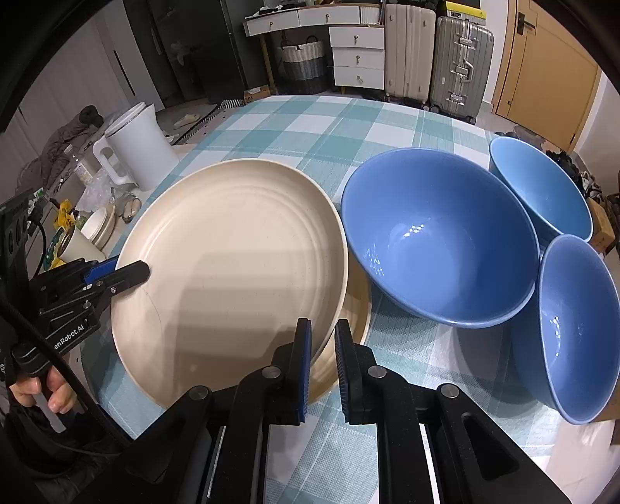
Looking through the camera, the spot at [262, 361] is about 13.5 cm away.
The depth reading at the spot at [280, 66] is 141.5 cm.
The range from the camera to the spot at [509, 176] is 22.1 cm.
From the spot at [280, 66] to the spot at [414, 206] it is 205.4 cm.
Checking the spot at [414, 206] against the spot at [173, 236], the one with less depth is the spot at [173, 236].
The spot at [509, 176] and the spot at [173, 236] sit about 38.7 cm from each other.
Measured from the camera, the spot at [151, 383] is 12.1 cm away.
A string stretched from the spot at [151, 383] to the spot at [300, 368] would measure 13.1 cm.
